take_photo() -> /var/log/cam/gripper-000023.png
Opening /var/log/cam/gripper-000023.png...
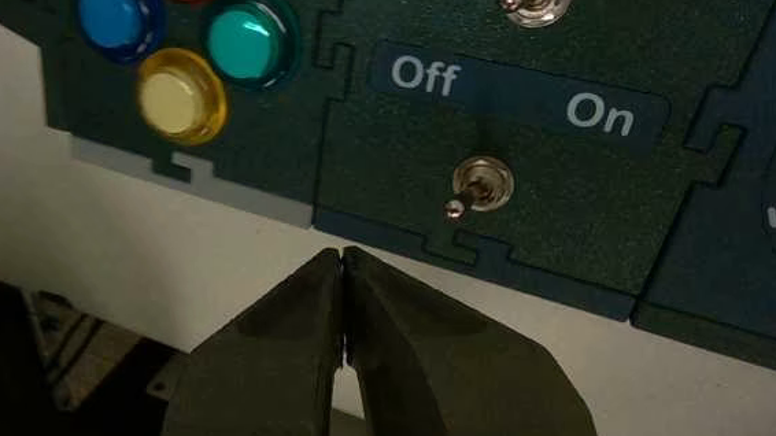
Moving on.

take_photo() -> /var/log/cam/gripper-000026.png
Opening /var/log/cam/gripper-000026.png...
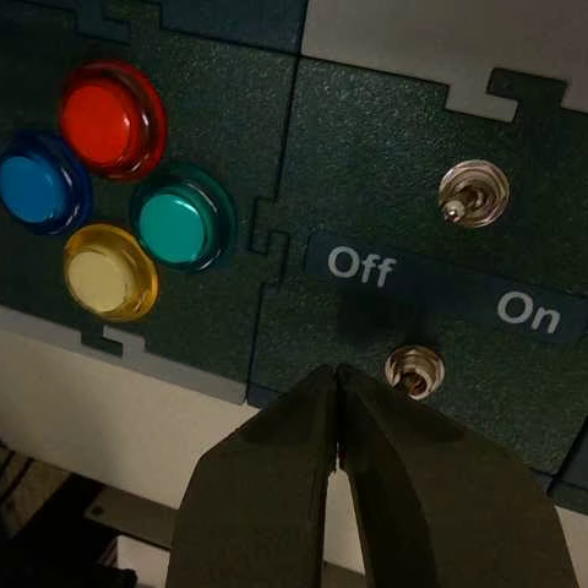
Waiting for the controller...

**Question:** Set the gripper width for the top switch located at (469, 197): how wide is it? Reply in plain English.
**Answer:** Somewhere near 0.7 inches.

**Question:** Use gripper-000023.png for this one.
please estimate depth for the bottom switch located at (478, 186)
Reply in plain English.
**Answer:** It's about 6.6 inches away.

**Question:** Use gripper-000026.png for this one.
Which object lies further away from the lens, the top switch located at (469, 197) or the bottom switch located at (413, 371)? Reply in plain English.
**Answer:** The bottom switch is farther.

